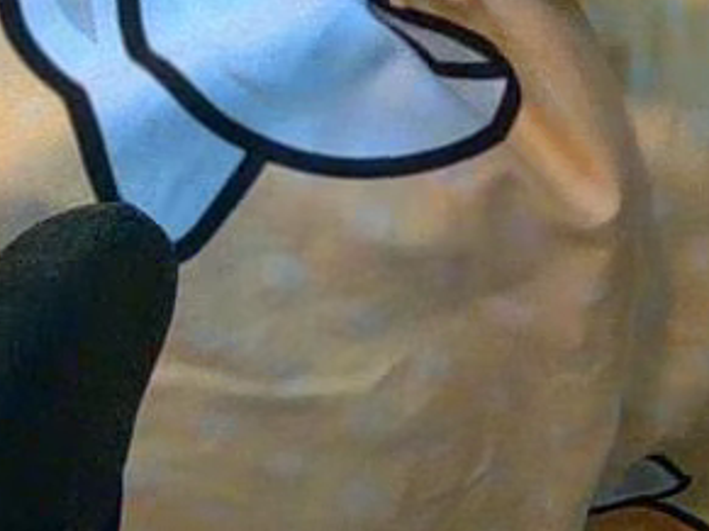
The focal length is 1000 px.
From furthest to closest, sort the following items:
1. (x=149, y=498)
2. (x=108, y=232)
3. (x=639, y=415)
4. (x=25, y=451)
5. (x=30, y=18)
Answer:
1. (x=639, y=415)
2. (x=149, y=498)
3. (x=30, y=18)
4. (x=108, y=232)
5. (x=25, y=451)

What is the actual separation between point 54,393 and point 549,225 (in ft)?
0.740

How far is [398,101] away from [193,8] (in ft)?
0.201

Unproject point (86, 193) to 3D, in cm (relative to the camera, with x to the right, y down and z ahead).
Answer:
(-6.6, -1.8, 24.9)

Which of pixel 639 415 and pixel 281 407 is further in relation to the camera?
pixel 639 415

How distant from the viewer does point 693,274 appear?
0.322 metres

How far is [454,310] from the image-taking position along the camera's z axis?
287 mm

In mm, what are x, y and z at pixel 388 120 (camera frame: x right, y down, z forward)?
(10, -40, 271)

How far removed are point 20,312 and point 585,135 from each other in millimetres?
231

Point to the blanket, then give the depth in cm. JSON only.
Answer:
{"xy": [342, 334], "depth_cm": 28.1}

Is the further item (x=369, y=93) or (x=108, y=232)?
(x=369, y=93)

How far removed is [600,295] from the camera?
299 mm

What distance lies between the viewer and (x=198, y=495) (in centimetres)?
29.4

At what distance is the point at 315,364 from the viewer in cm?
28.3

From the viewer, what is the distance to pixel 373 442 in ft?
0.984

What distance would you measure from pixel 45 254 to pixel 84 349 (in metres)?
0.011

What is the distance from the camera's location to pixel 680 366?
1.127 feet

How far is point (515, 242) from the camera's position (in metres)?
0.284
